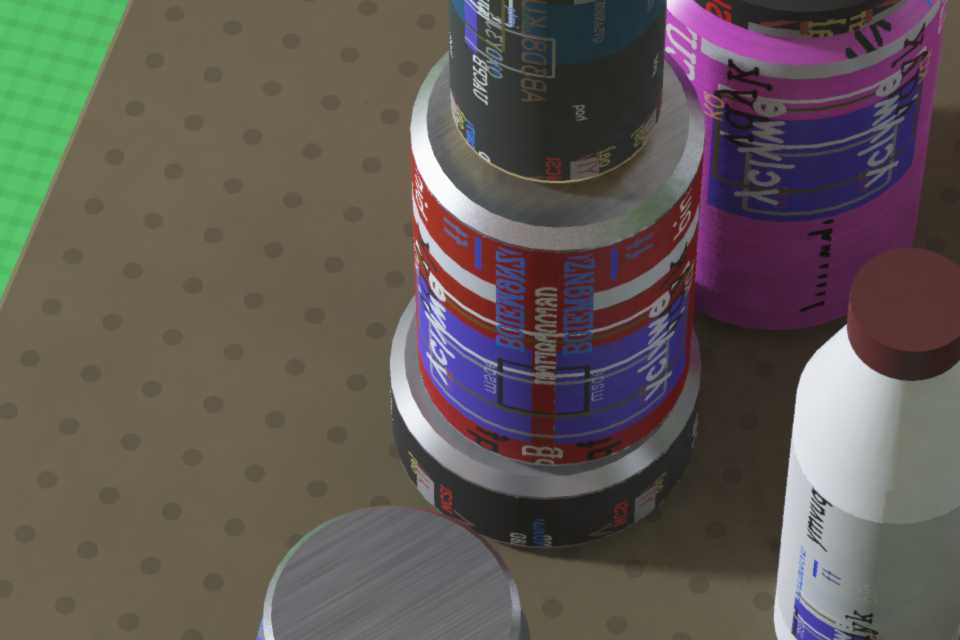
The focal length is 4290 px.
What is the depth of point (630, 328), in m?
1.10
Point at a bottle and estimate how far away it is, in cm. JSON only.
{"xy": [878, 465], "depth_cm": 105.4}
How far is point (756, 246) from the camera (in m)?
1.17
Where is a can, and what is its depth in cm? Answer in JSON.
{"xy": [555, 286], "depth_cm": 107.2}
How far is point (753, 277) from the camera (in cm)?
118.6
